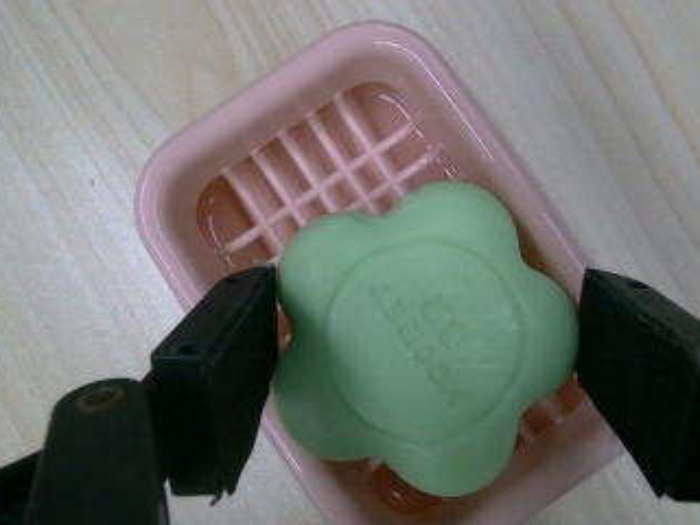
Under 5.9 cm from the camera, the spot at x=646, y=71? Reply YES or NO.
NO
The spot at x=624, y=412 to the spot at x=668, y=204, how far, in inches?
3.5 in
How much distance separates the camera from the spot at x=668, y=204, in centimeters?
13.8 cm
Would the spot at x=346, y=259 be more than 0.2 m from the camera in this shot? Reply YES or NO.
NO
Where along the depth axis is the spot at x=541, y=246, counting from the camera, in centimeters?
11.3 cm
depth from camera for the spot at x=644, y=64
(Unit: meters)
0.140 m
